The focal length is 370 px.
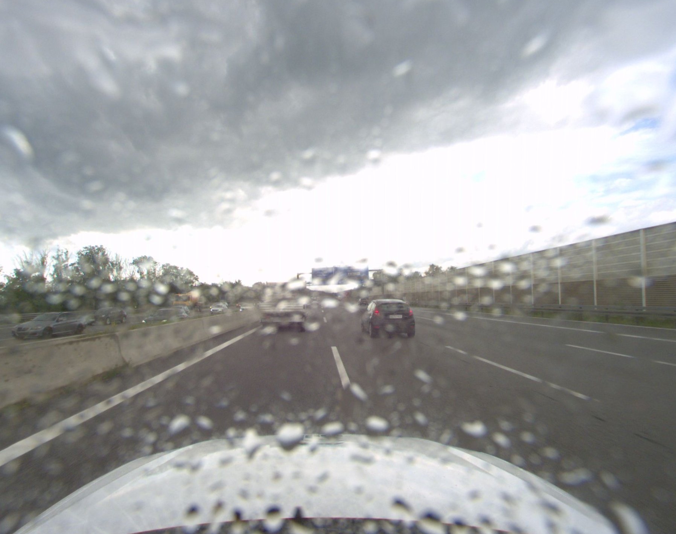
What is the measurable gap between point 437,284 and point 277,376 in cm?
6264

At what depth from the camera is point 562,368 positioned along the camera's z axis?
313 inches

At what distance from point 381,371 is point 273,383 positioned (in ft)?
7.59

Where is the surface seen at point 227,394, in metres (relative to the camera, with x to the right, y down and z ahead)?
(-1.83, 2.05, 5.65)

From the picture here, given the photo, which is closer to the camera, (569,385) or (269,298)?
(569,385)

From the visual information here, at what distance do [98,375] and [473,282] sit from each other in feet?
164

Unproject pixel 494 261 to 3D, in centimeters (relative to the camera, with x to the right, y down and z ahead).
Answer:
(1812, -50, 4495)

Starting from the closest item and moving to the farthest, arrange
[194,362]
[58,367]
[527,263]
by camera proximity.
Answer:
[58,367]
[194,362]
[527,263]

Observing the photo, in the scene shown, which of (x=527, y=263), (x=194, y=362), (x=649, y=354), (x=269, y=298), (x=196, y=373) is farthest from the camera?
(x=527, y=263)

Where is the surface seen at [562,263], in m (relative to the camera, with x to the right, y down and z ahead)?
(18.79, -0.16, 32.94)

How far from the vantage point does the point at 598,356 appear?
947 cm

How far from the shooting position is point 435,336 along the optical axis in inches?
577

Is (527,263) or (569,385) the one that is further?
(527,263)

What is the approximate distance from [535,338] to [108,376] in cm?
1346

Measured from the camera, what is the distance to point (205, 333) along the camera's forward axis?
13.6m

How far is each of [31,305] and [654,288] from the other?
9521 centimetres

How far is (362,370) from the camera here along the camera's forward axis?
25.2ft

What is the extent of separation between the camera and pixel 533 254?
121 feet

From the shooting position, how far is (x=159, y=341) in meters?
9.79

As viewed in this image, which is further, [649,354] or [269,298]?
[269,298]

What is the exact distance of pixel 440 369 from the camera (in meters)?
7.76

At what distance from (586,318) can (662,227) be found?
6.63 m

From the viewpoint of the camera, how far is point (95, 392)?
569cm
